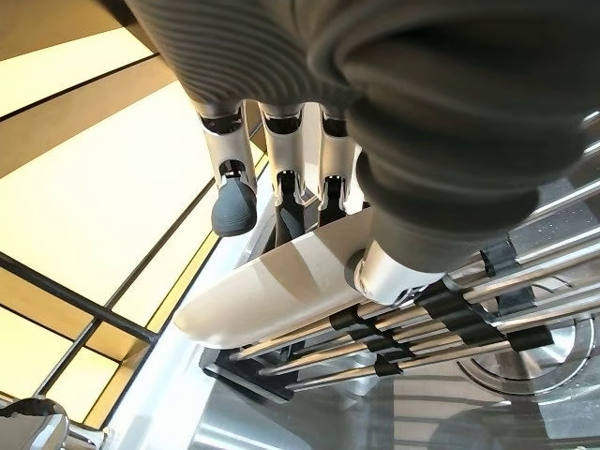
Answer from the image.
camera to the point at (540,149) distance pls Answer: approximately 49 millimeters
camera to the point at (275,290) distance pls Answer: approximately 140 millimeters
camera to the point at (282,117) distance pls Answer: approximately 139 millimeters
